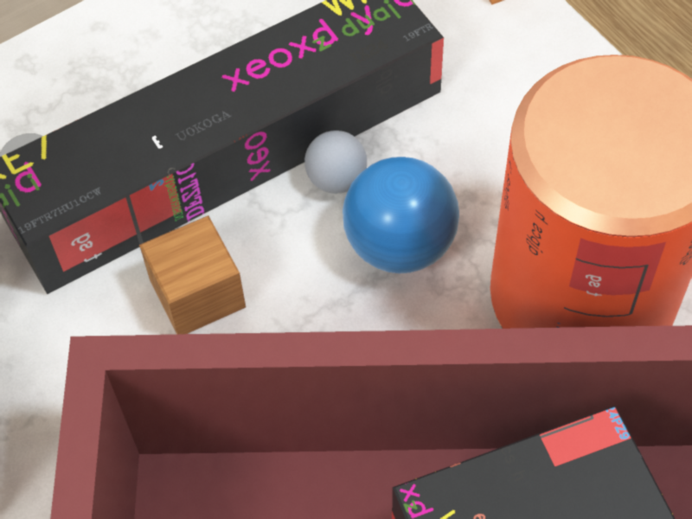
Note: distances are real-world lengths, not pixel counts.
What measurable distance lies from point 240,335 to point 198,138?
0.12 metres

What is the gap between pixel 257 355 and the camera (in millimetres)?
446

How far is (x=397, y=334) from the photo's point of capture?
17.66 inches

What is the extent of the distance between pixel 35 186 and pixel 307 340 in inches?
5.70

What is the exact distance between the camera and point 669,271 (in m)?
0.46

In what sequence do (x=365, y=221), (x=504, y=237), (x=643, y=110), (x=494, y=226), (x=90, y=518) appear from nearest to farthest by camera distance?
(x=90, y=518)
(x=643, y=110)
(x=504, y=237)
(x=365, y=221)
(x=494, y=226)

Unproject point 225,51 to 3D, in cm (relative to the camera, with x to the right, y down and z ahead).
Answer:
(-5.0, -8.6, 55.9)

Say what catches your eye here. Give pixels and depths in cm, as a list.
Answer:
- ball (400, 214): 51.1 cm
- box (213, 131): 53.8 cm

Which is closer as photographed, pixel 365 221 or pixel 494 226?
pixel 365 221

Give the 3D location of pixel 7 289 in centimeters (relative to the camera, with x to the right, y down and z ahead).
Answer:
(-13.8, 1.2, 54.8)

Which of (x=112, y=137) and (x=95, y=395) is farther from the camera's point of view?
(x=112, y=137)

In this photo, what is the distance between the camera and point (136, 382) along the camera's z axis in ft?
1.49

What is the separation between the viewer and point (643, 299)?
1.538 feet

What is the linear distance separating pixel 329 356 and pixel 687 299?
6.70 inches

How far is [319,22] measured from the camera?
0.56 metres

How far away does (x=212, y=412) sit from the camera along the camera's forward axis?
0.47 meters

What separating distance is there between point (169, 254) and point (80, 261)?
1.73 inches

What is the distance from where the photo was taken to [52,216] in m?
0.52
